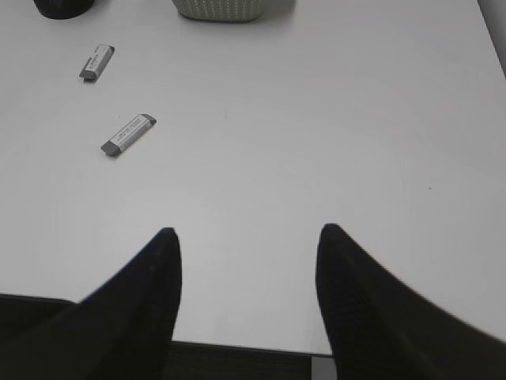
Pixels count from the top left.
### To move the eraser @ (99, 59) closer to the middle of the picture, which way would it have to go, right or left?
right

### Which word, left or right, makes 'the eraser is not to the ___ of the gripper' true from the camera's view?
right

